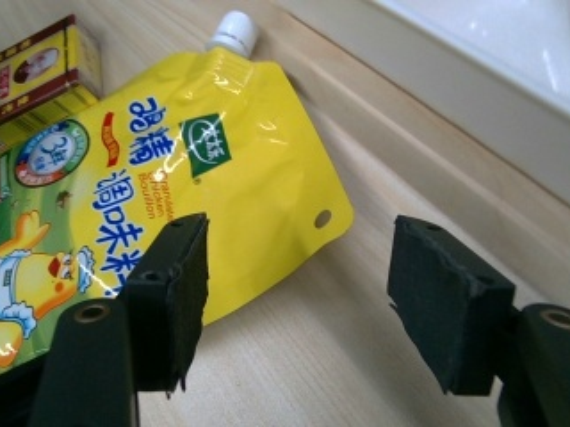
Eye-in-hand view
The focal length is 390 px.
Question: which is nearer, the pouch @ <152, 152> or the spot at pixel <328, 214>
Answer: The spot at pixel <328, 214>.

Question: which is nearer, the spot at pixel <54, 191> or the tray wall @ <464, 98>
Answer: The tray wall @ <464, 98>.

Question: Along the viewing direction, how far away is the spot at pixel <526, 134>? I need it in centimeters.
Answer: 11.9 centimeters.

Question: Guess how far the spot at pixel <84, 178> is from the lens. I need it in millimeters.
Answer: 177 millimeters.

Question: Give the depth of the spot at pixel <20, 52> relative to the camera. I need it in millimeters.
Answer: 224 millimeters.

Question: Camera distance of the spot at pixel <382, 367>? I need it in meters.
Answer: 0.133 meters.

